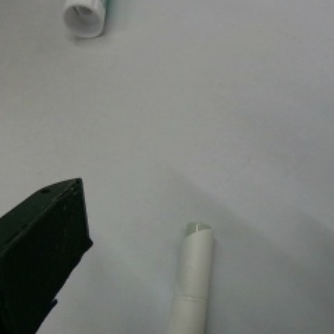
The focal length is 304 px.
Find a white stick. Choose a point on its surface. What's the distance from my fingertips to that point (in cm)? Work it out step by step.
Where the fingertips would meet: at (229, 184), depth ≈ 11.2 cm
White stick: at (192, 277), depth ≈ 11.4 cm
Ahead = object depth − fingertip depth = 11.4 − 11.2 = 0.2 cm
Right of the fingertips ≈ -1.4 cm
Down from the fingertips ≈ 3.5 cm
Total distance = √(ahead² + right² + down²) = √(0.2² + (-1.4)² + 3.5²) = 3.8 cm
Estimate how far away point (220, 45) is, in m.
0.19
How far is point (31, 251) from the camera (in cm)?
6.5
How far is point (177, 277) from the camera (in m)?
0.12
